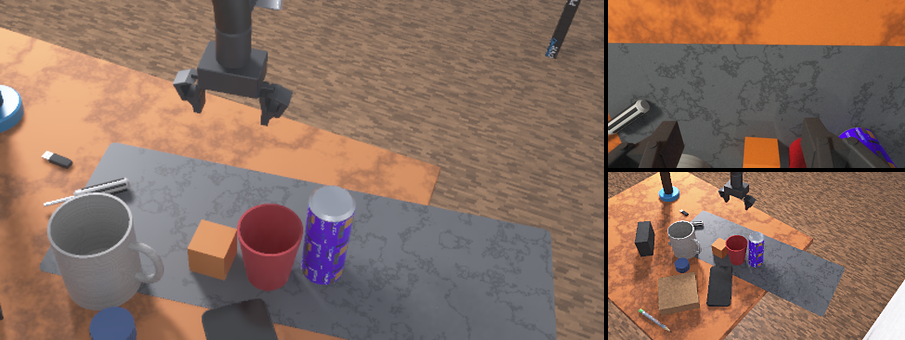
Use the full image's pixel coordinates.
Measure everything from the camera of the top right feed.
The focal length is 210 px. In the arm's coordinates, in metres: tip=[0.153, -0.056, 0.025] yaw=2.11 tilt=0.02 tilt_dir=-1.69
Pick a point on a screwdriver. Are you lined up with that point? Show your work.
Screwdriver: at (628, 116)
Spot straight below the gripper: (748, 59)
Error right in the picture ~ -0.151 m
Error up in the picture ~ -0.065 m
Picture right, in the arm's axes = (cos(yaw), sin(yaw)) = (cos(2.11), sin(2.11)) = (-0.513, 0.858)
Picture up, in the arm's axes = (-sin(yaw), cos(yaw)) = (-0.858, -0.513)
Move = error right * picture right + error up * picture up = -0.151 * (-0.513, 0.858) + (-0.065) * (-0.858, -0.513) = (0.133, -0.096) m
Target = tip + move = (0.153, -0.056) + (0.133, -0.096) = (0.286, -0.152) m
Length of the move = sqrt(0.133**2 + (-0.096)**2) = 0.164 m
Lined up (within 0.02 m)? 0.164 >= 0.02, so no
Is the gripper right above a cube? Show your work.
Cube: at (761, 152)
Spot straight below the gripper: (748, 59)
Error right in the picture ~ 0.013 m
Error up in the picture ~ -0.122 m
Picture right, in the arm's axes = (cos(yaw), sin(yaw)) = (cos(2.11), sin(2.11)) = (-0.513, 0.858)
Picture up, in the arm's axes = (-sin(yaw), cos(yaw)) = (-0.858, -0.513)
Move = error right * picture right + error up * picture up = 0.013 * (-0.513, 0.858) + (-0.122) * (-0.858, -0.513) = (0.098, 0.074) m
Target = tip + move = (0.153, -0.056) + (0.098, 0.074) = (0.251, 0.018) m
Length of the move = sqrt(0.098**2 + 0.074**2) = 0.123 m
Lined up (within 0.02 m)? 0.123 >= 0.02, so no
